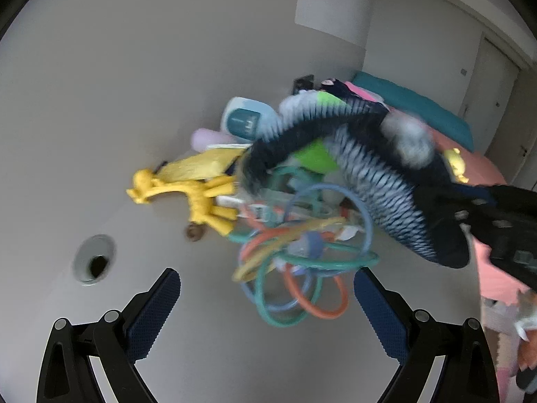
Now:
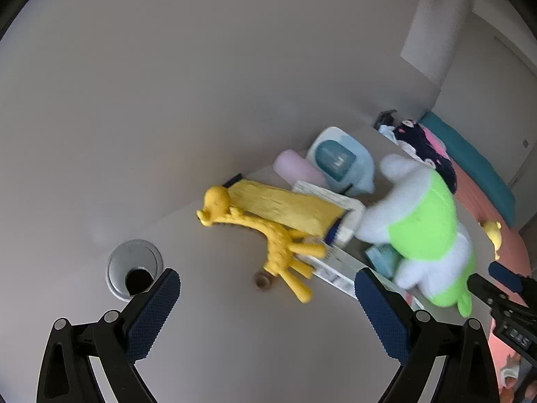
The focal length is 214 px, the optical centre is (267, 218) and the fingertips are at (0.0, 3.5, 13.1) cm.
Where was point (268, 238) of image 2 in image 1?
[187, 193]
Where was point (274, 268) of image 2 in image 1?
[197, 215]
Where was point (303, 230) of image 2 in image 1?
[211, 176]
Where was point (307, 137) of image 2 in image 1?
[217, 115]
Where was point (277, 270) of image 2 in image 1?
[200, 217]
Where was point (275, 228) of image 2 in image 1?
[190, 183]
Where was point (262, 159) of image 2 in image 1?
[181, 145]
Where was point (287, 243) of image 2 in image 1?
[202, 191]
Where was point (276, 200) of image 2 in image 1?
[189, 164]
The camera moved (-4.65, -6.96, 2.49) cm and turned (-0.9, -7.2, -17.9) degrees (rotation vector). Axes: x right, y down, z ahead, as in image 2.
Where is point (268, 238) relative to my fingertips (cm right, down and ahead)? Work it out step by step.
Same point in image 1: (187, 193)
Lens distortion: small
Corrected for the turn = (187, 193) rotated by (0.9, 7.2, 17.9) degrees = (227, 172)
Parallax in y = 172 − 238 = -66 px
Pixels from centre = 172 − 218 = -46 px
Depth = (focal length × move down − pixels from centre × move ahead) ÷ parallax = (214 × (-6.96) − (-46) × 2.49) ÷ (-66) = (-1489.44 − (-114.54)) ÷ (-66) = -1374.9 ÷ (-66) = 20.8 cm
Right of the camera = (x − centre x) × depth ÷ focal length = (268 − 267) × 20.8 ÷ 214 = 0.1 cm
Down from the camera = (y − centre y) × depth ÷ focal length = (238 − 218) × 20.8 ÷ 214 = 1.9 cm
From the fingertips = (right, down, depth) − fingertips = (0.1, 1.9, 20.8) − (0.0, 3.5, 13.1) = (0.1, -1.6, 7.7) cm
Would the fingertips close on that exact spot? no
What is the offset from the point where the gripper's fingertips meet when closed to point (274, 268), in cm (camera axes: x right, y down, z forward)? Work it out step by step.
Same point in image 1: (197, 215)
Lens distortion: small
Corrected for the turn = (197, 215) rotated by (0.9, 7.2, 17.9) degrees = (230, 195)
Parallax in y = 195 − 268 = -73 px
Pixels from centre = 195 − 218 = -23 px
Depth = (focal length × move down − pixels from centre × move ahead) ÷ parallax = (214 × (-6.96) − (-23) × 2.49) ÷ (-73) = (-1489.44 − (-57.27)) ÷ (-73) = -1432.17 ÷ (-73) = 19.6 cm
Right of the camera = (x − centre x) × depth ÷ focal length = (274 − 267) × 19.6 ÷ 214 = 0.6 cm
Down from the camera = (y − centre y) × depth ÷ focal length = (268 − 218) × 19.6 ÷ 214 = 4.6 cm
From the fingertips = (right, down, depth) − fingertips = (0.6, 4.6, 19.6) − (0.0, 3.5, 13.1) = (0.6, 1.1, 6.5) cm
Would the fingertips close on that exact spot? no
